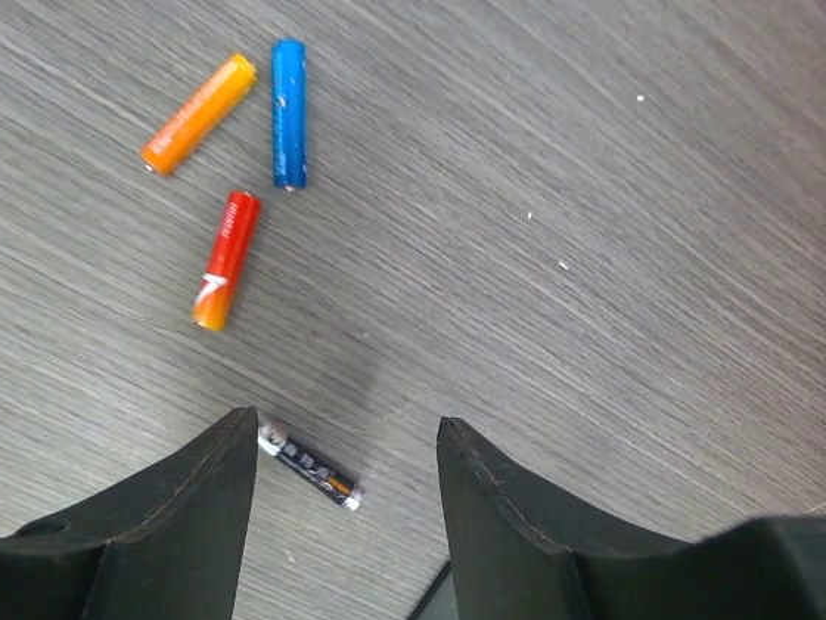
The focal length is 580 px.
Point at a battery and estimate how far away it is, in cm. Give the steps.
Position in the image: (208, 107)
Edge pixels: (149, 168), (249, 62)
Apparent span = √((249 - 149)² + (168 - 62)²) = 146 px
Physical span ≈ 4.3 cm
Distance = focal length · physical span / apparent span = 580 · 4.3 / 146 = 17.1 cm
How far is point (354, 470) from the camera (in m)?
0.200
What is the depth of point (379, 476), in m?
0.202
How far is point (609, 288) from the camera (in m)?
0.208
